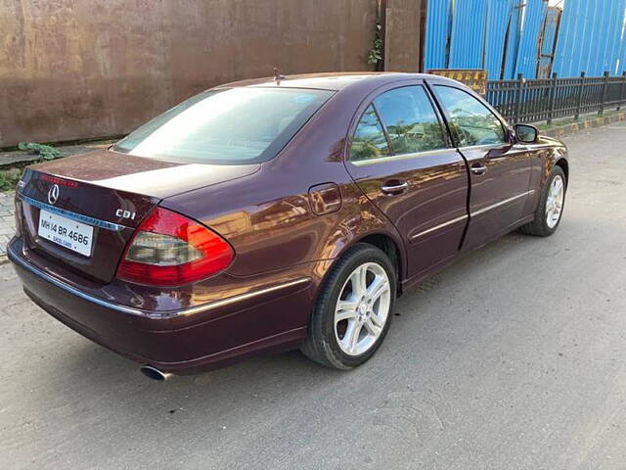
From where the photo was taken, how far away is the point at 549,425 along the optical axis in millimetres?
2434

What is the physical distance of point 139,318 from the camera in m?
2.13

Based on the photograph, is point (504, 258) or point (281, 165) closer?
point (281, 165)

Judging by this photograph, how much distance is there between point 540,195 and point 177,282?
3731 millimetres

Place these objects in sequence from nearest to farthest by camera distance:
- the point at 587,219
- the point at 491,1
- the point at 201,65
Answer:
the point at 587,219
the point at 201,65
the point at 491,1

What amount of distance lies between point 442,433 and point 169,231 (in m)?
1.50

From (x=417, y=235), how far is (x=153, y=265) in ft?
5.49

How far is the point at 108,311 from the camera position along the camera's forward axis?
221 cm

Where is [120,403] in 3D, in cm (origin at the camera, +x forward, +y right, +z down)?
(262, -95, 84)

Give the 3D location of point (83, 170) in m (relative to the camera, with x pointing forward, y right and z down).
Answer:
(2.54, -1.10, -0.31)

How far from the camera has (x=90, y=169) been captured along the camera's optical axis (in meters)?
2.54

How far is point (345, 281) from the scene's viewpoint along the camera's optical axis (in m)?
2.71

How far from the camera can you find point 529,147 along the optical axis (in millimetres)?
4402

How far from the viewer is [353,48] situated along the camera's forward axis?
424 inches

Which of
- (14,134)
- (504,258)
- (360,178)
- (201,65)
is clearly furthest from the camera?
(201,65)

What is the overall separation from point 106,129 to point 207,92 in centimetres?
507

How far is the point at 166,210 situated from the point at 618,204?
5.87 m

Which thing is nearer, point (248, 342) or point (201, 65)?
point (248, 342)

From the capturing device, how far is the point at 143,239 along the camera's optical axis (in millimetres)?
2127

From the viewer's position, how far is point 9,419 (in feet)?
8.22

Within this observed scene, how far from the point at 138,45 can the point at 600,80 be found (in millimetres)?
12442

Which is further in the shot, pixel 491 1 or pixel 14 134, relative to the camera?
pixel 491 1

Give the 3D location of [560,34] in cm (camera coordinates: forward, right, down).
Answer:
(1712, 803, -648)
